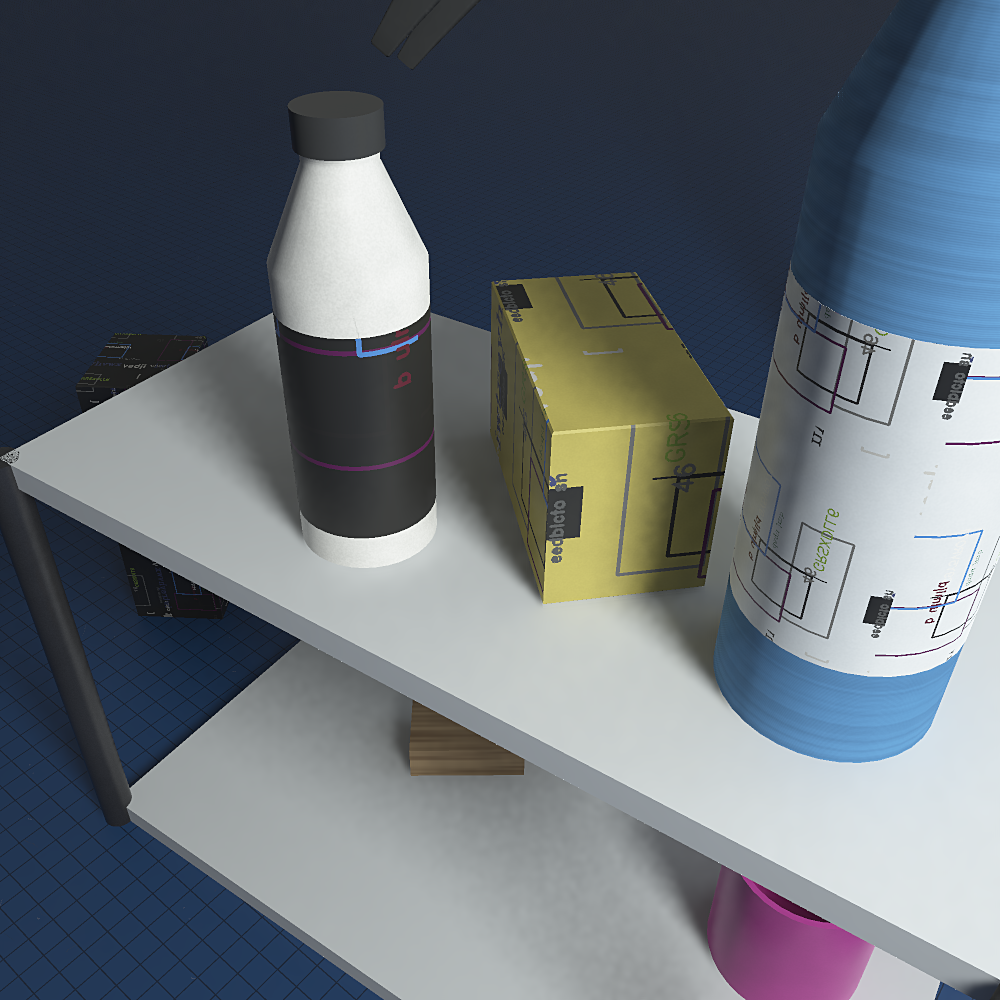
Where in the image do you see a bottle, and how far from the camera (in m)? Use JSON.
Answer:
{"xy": [354, 340], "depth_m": 0.340}

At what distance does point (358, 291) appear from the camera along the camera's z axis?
0.330m

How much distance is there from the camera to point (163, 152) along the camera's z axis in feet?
5.178

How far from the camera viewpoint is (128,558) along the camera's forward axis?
71.7 centimetres

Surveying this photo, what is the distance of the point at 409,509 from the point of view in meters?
0.392

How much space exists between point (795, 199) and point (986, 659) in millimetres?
1216

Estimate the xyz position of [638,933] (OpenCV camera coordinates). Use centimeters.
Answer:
(7.4, 23.2, 54.3)

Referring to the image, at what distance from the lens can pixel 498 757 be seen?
614 millimetres

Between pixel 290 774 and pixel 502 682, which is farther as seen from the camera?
pixel 290 774

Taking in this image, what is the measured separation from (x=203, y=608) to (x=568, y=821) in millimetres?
315

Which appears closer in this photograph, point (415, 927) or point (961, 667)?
point (961, 667)

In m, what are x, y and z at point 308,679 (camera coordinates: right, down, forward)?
(-0.129, 0.121, 0.685)

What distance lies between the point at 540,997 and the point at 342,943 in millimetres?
107

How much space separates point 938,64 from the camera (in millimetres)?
218

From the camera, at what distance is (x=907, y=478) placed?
0.855 ft

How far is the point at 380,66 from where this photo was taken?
2.003 m

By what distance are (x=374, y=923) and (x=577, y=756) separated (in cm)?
27.7

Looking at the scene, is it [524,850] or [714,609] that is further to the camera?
[524,850]
